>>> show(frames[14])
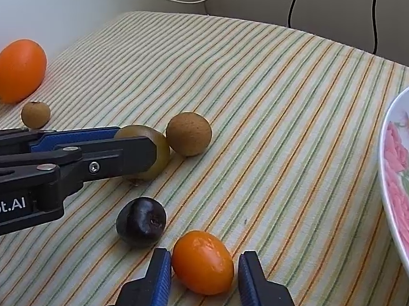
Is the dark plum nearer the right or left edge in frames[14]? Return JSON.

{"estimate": "left"}

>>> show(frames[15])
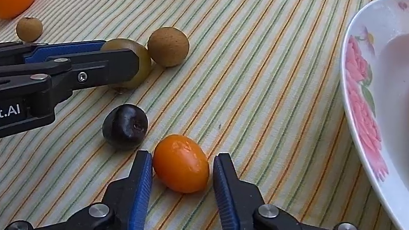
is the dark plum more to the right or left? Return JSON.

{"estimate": "left"}

